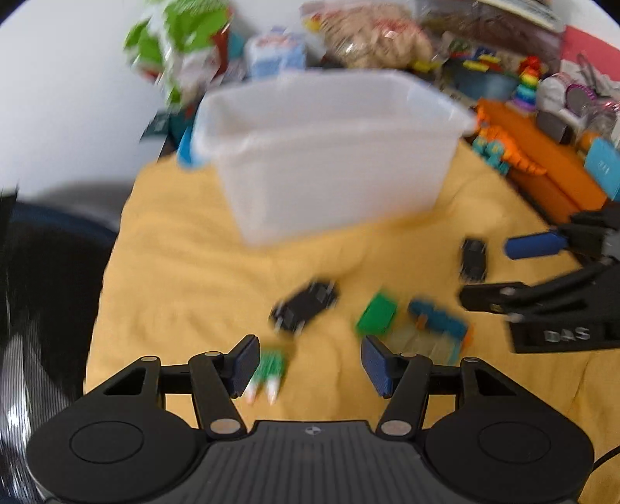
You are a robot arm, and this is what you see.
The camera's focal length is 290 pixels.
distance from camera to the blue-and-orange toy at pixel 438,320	0.219 metres
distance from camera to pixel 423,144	0.231 metres
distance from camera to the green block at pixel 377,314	0.216 metres
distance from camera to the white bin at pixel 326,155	0.219 metres
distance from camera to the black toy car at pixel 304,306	0.240 metres
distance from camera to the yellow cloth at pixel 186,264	0.287 metres
